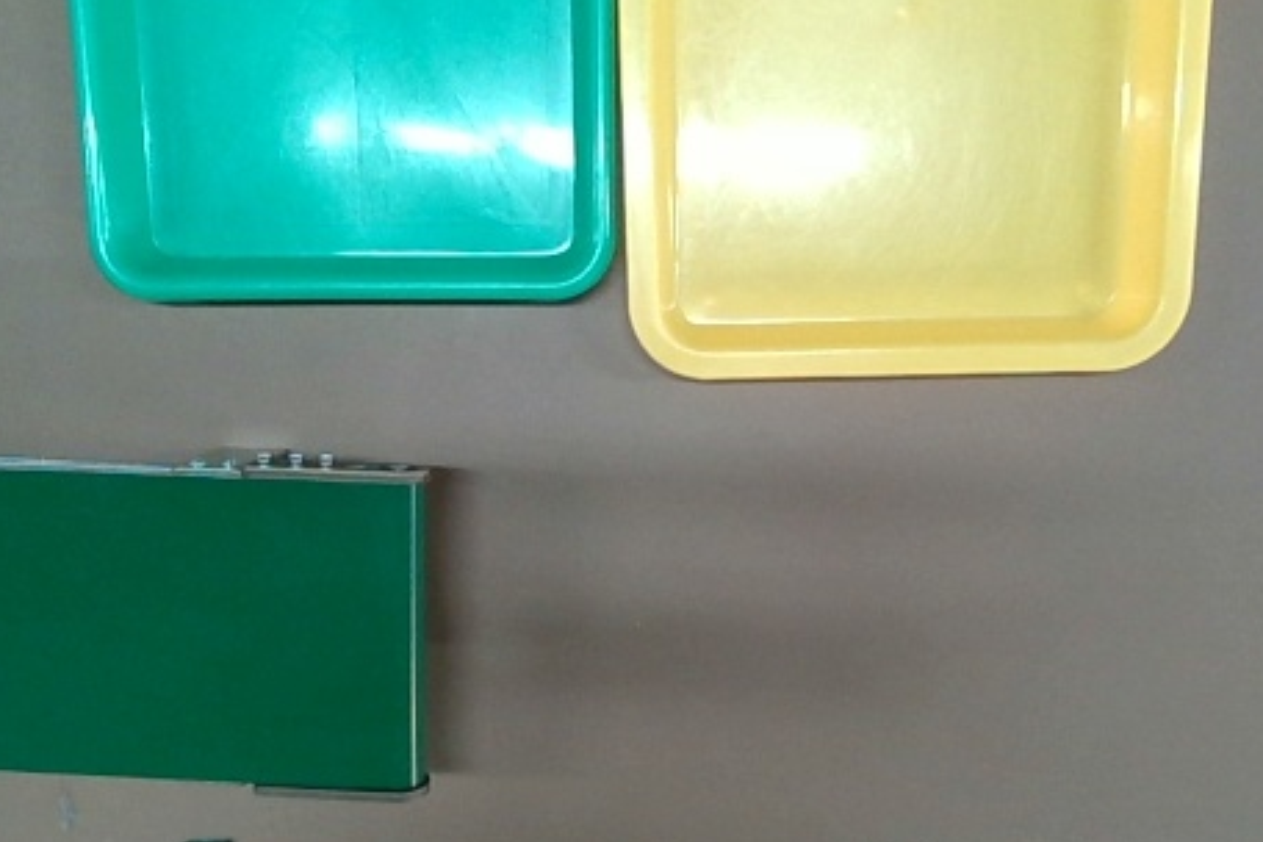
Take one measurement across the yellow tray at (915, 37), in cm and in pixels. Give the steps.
Actual size ≈ 26.5 cm
Edge pixels: (624, 98), (1203, 98)
Apparent size = 1203 − 624 = 579 px
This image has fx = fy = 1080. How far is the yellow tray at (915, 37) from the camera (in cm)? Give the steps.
Depth = focal length × actual size / apparent size = 1080 × 26.5 / 579 = 49.4 cm
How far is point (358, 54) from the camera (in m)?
0.515
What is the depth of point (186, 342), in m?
0.543
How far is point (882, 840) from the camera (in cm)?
58.3
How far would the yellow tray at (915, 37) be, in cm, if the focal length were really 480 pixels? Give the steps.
Depth = focal length × actual size / apparent size = 480 × 26.5 / 579 = 22.0 cm
